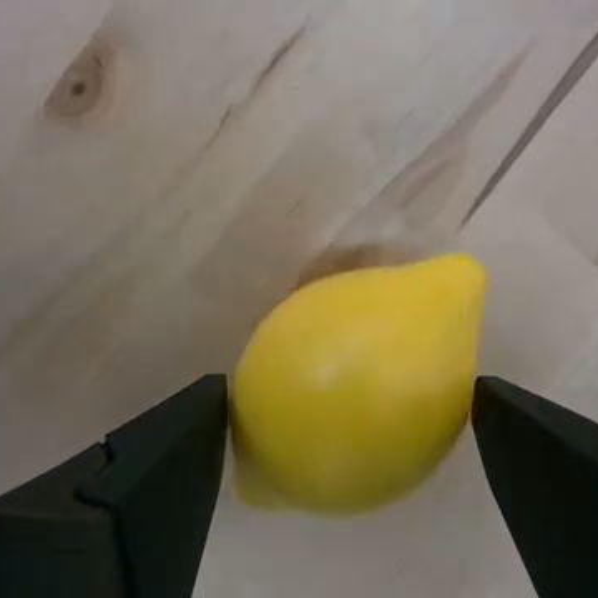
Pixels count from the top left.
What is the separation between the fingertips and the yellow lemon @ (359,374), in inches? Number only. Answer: 0.6
